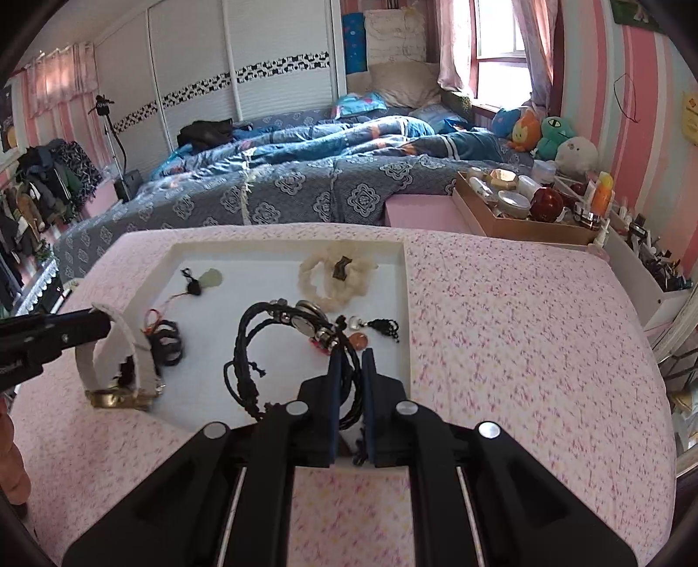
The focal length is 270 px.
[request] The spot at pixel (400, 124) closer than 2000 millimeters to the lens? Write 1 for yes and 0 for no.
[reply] 1
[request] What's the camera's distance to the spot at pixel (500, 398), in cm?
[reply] about 19.5 centimeters
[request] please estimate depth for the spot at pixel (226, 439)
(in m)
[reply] about 0.062 meters
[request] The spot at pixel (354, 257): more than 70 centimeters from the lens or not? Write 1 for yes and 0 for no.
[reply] 0
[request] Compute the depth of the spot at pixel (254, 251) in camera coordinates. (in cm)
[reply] about 33.5 centimeters
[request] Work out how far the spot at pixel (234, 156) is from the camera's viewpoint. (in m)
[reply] about 1.282 meters
